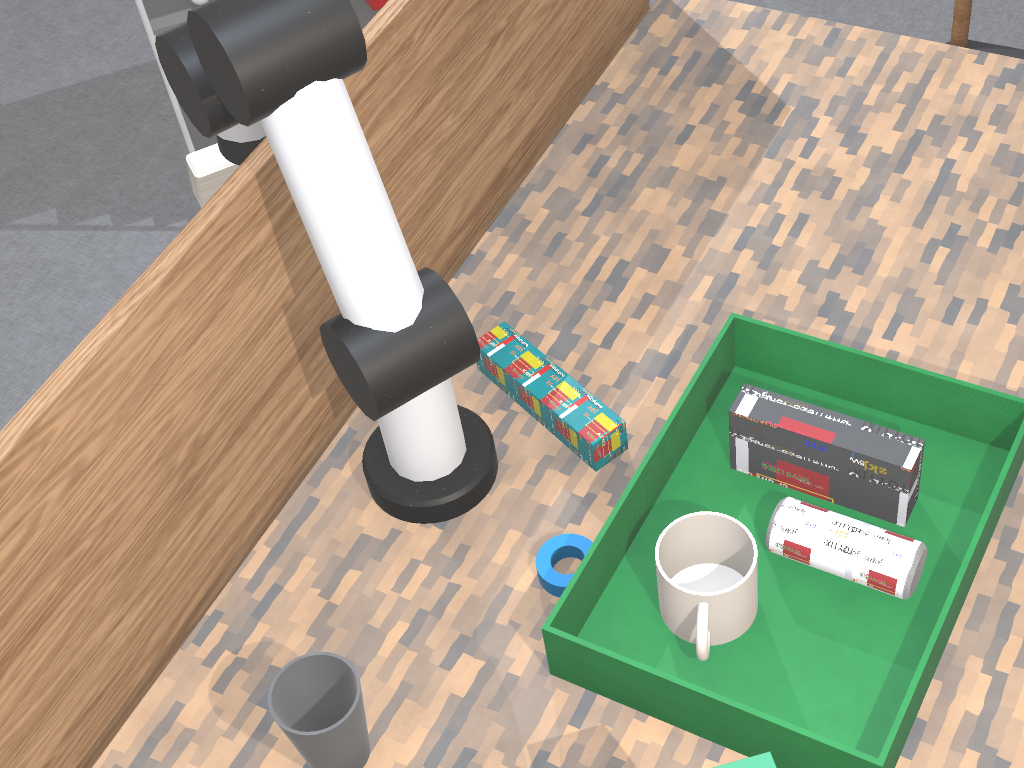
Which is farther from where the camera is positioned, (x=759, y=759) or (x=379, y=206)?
(x=379, y=206)

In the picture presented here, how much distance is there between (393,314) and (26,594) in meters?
0.382

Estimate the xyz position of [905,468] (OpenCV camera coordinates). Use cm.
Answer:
(34.6, 7.4, 136.1)

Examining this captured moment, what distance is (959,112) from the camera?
70.70 inches

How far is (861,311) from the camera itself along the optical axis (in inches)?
63.39

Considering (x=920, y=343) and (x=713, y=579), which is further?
(x=920, y=343)

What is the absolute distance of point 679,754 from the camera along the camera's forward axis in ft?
4.282

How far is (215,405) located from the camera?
143.0cm

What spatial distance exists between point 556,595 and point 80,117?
2.491 meters

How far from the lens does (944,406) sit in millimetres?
1467

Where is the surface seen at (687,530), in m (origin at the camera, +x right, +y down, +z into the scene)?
(0.156, 0.130, 1.378)

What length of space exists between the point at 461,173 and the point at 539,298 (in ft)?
0.574

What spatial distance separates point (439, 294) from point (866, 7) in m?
2.389

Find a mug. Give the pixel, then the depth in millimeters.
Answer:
(707, 567), 1417 millimeters

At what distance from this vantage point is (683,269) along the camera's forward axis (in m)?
1.682

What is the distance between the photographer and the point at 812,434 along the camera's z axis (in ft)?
4.586

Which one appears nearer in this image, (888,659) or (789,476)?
(888,659)

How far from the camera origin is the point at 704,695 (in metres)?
1.256
